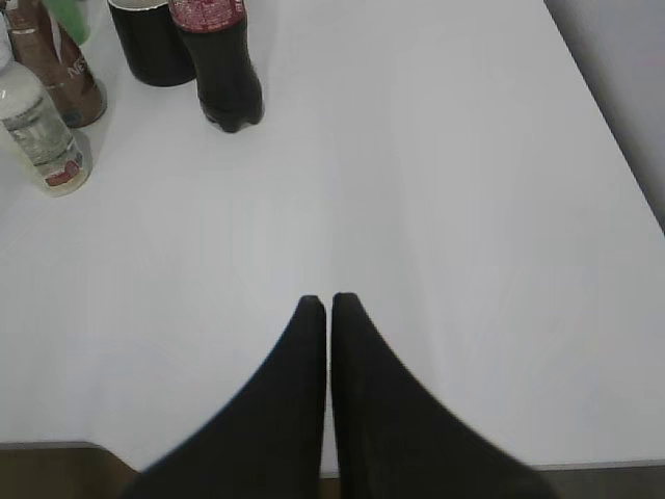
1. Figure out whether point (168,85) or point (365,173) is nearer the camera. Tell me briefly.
Comparing how far point (365,173) and point (168,85) are from the camera, the nearer is point (365,173).
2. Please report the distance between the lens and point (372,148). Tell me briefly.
From the lens, point (372,148) is about 46.8 cm away.
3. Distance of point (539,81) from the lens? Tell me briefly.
The z-distance from the camera to point (539,81) is 49.8 cm.
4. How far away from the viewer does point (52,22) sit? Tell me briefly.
The depth of point (52,22) is 44.0 cm.
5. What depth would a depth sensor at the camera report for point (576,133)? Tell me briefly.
Point (576,133) sits 45.7 cm from the camera.
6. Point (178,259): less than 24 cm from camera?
No.
